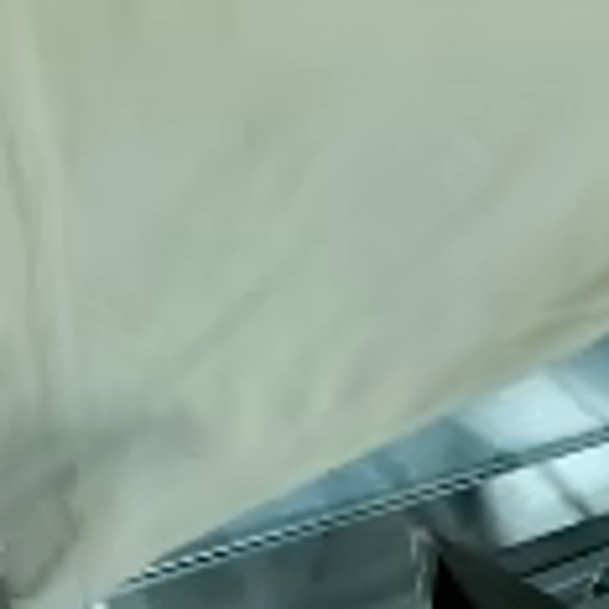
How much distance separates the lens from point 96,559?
21.5cm

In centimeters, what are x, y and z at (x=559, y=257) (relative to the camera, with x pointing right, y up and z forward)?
(5.2, 0.9, 26.1)

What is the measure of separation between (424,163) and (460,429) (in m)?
0.063

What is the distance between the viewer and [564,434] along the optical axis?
0.292 metres

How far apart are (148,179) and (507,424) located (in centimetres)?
11.6

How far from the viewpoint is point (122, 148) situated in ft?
0.616

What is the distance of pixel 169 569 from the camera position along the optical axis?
0.773ft

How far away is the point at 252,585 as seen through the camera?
0.850 feet

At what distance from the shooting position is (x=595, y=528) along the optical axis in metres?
0.338

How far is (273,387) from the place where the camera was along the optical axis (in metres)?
0.224

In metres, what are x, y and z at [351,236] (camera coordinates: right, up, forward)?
(0.008, 0.012, 0.227)

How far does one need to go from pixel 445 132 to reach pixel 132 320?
0.229ft

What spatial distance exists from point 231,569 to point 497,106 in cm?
10.4

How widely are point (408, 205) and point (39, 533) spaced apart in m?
0.089

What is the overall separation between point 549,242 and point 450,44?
5.5 centimetres

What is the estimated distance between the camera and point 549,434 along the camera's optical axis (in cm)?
28.8

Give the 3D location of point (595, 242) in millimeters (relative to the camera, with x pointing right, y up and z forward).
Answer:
(60, 13, 266)

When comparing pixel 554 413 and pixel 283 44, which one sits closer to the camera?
pixel 283 44

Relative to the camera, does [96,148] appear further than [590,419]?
No

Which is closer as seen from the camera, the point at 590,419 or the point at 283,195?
the point at 283,195

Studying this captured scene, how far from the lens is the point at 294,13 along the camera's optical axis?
0.196 m
